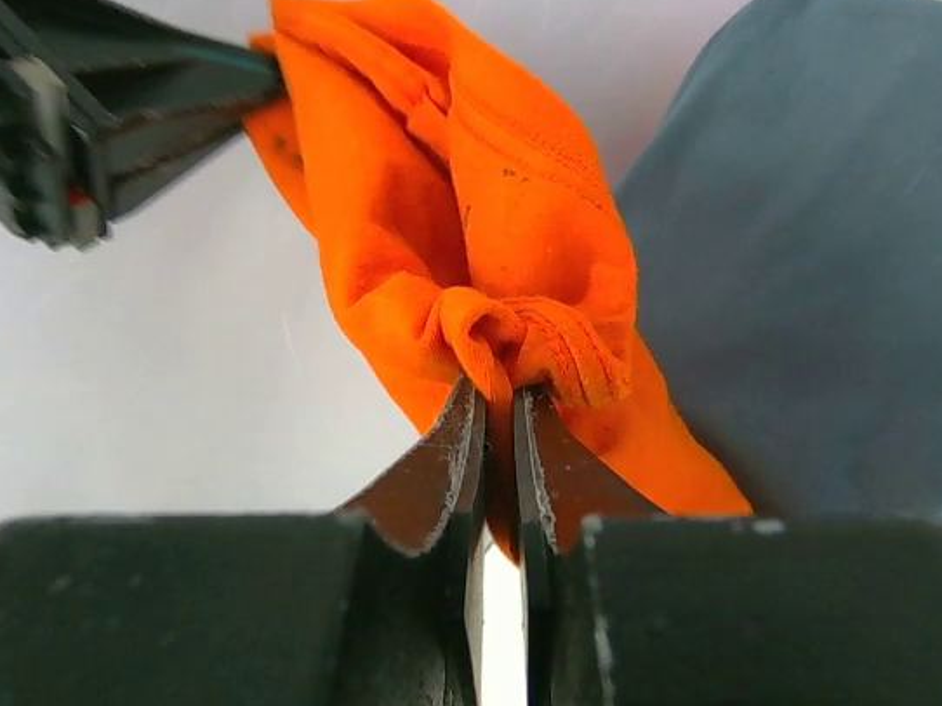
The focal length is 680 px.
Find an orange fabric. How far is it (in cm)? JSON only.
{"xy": [442, 179], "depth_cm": 18.9}
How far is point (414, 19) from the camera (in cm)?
19.8
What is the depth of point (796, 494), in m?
0.241
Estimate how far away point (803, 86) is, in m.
0.323
